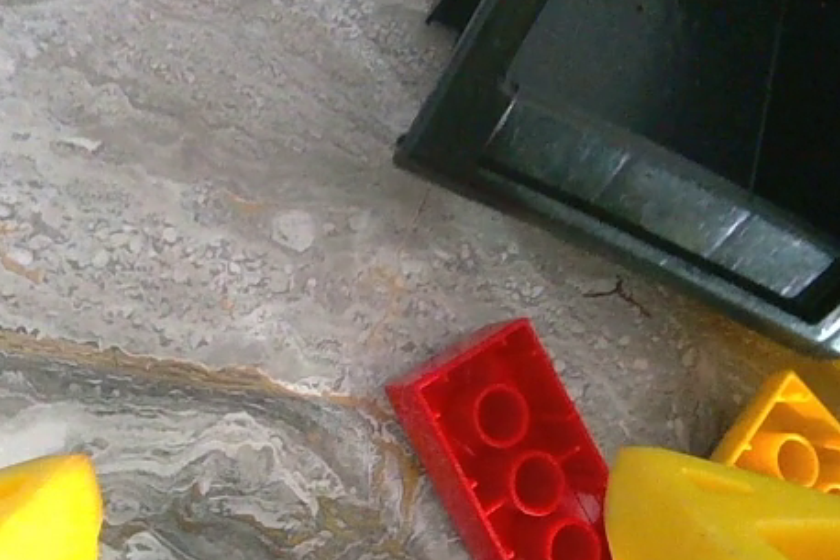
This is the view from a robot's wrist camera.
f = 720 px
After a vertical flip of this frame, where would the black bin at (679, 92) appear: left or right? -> right
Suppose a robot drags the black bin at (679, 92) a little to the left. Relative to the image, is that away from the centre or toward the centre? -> toward the centre
